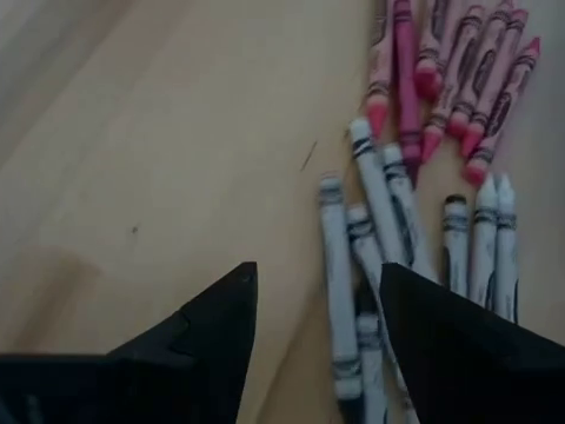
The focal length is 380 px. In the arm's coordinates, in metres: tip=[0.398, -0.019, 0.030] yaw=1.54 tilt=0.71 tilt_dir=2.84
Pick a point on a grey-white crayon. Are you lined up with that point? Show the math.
Grey-white crayon: pixel (346, 359)
Spot straight below the gripper: (296, 295)
Error right in the image ≈ 0.017 m
Error up in the image ≈ -0.022 m
Image right, in the arm's axes = (cos(yaw), sin(yaw)) = (cos(1.54), sin(1.54)) = (0.031, 1.000)
Image up, in the arm's axes = (-sin(yaw), cos(yaw)) = (-1.000, 0.031)
Move = error right × image right + error up × image up = 0.017 × (0.031, 1.000) + (-0.022) × (-1.000, 0.031) = (0.023, 0.016) m
Target = tip + move = (0.398, -0.019) + (0.023, 0.016) = (0.421, -0.003) m
Length of the move = √(0.023² + 0.016²) = 0.028 m
Lined up (within 0.02 m)? 0.028 ≥ 0.02, so no
